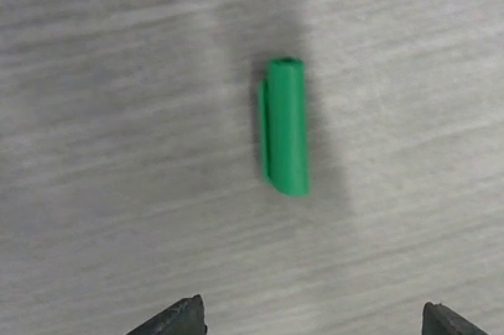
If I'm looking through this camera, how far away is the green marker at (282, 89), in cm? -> I'd estimate 15.7 cm.
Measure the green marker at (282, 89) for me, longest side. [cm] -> Probably 4.1 cm.
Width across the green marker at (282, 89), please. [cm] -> My estimate is 1.5 cm.
